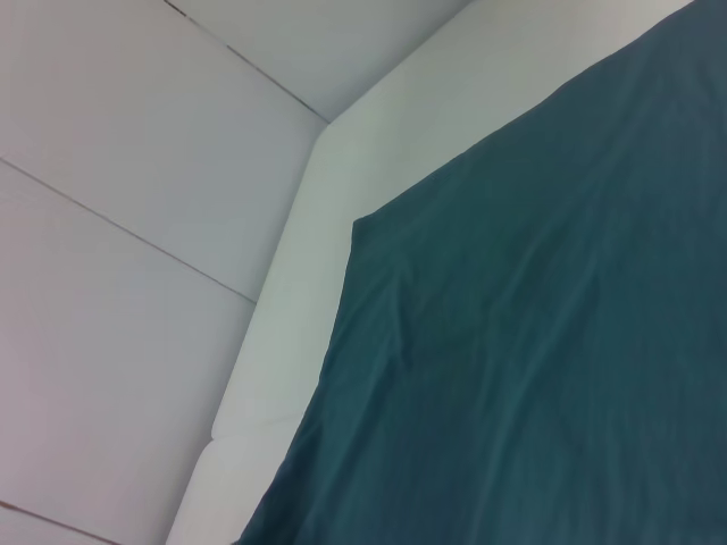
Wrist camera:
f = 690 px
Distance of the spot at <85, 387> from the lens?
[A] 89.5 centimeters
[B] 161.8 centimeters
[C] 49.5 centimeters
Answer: A
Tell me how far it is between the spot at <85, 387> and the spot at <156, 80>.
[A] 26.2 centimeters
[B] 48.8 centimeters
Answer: B
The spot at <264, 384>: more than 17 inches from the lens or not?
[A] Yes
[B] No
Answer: A
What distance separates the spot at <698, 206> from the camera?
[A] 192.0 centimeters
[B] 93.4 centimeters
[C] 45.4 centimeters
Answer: C
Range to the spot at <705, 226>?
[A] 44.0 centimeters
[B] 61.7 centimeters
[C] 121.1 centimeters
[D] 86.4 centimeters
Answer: A
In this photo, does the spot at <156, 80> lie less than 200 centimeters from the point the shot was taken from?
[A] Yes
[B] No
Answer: A
